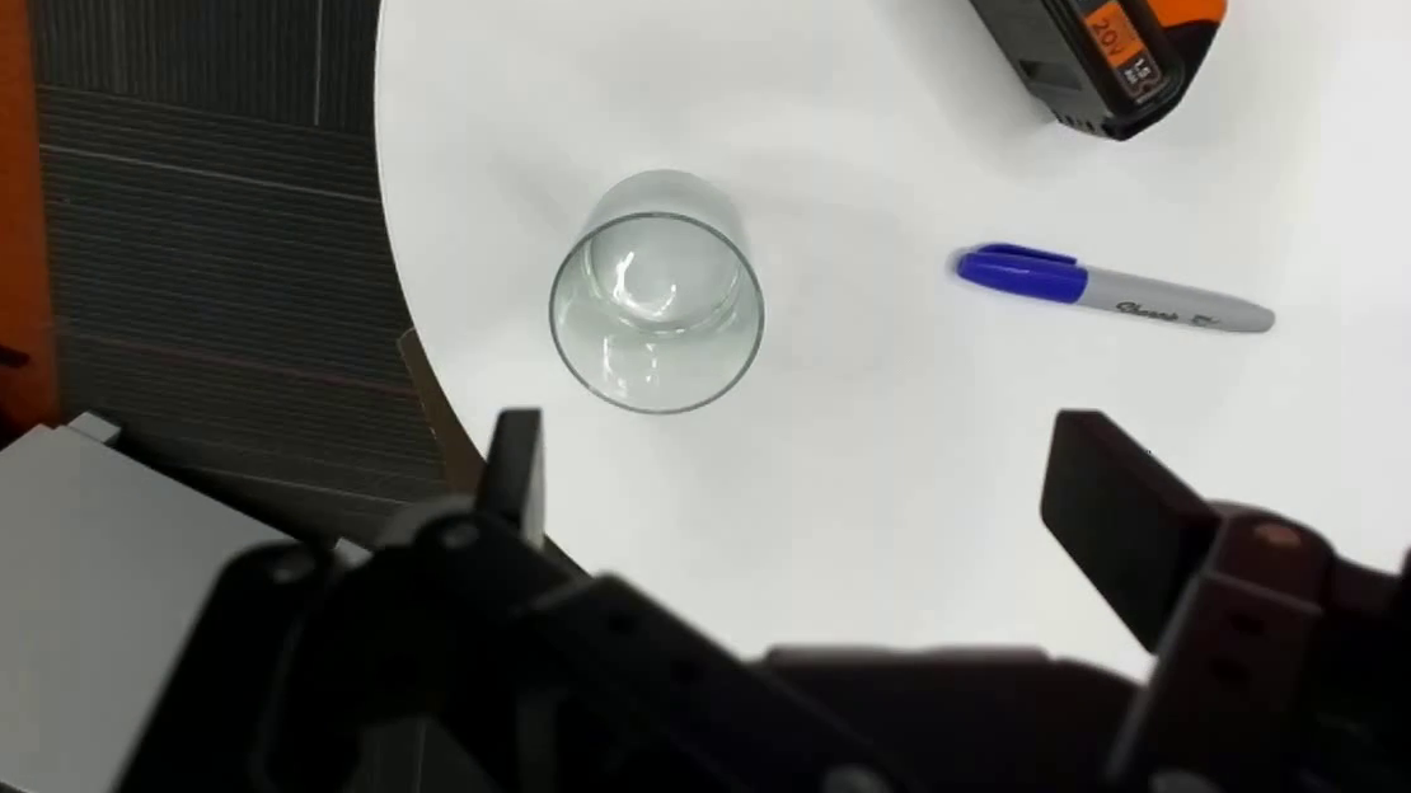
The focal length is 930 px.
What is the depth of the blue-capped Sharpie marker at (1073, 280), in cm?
41.1
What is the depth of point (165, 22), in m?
1.086
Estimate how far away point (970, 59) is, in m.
0.392
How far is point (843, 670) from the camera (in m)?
0.095
